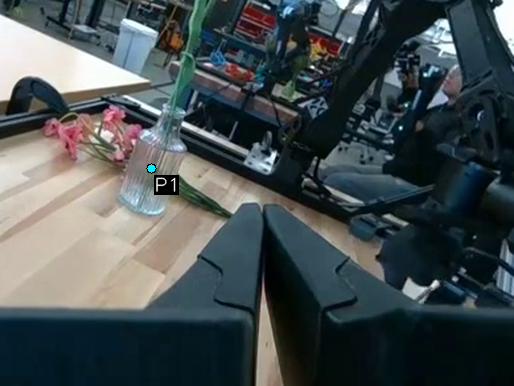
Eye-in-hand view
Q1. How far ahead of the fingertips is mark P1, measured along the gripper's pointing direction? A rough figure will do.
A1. 353 mm

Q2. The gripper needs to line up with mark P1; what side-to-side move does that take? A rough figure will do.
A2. Left by 96 mm

